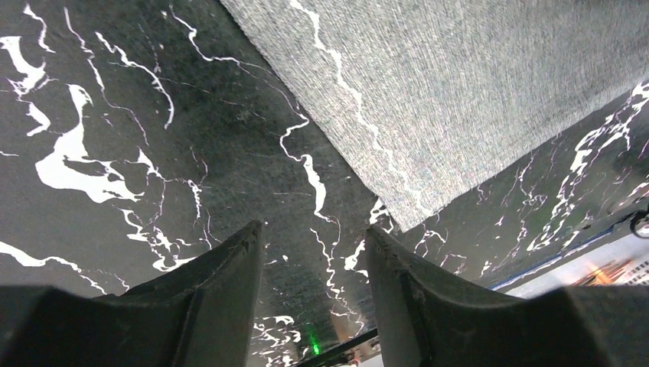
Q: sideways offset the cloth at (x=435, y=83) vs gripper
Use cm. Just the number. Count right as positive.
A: 6.2
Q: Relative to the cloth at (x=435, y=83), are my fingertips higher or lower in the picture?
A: lower
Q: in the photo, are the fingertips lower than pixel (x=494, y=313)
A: no
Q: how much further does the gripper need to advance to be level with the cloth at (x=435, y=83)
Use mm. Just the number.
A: 66
